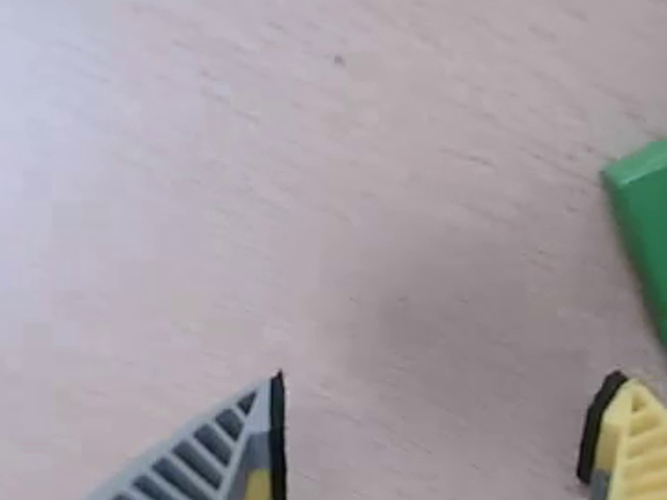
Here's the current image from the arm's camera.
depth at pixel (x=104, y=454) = 15.5 cm.
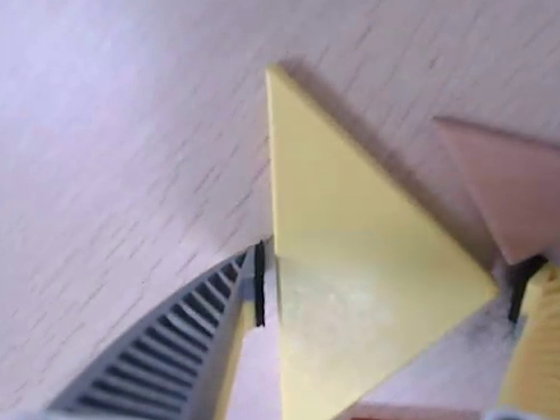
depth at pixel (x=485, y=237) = 12.0 cm.
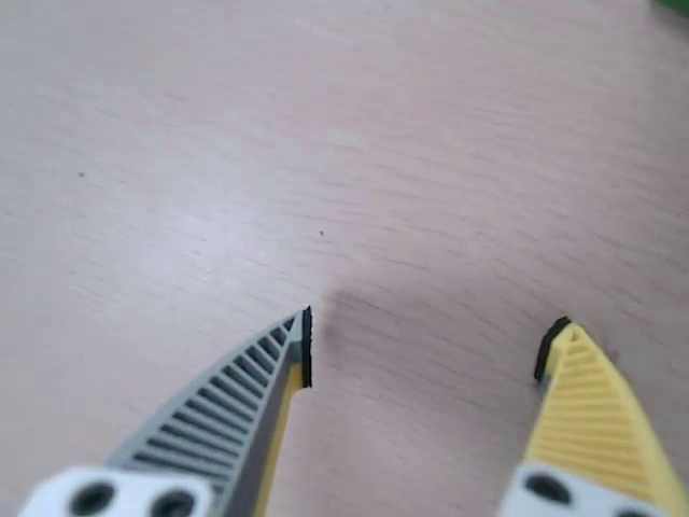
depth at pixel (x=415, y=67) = 11.6 cm.
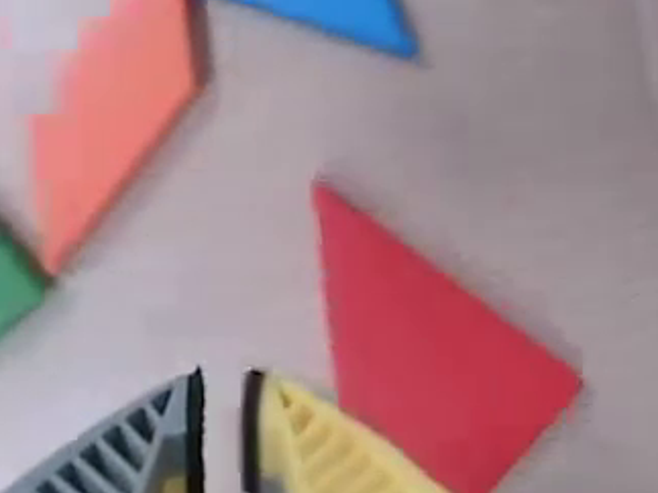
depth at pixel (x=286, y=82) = 19.0 cm.
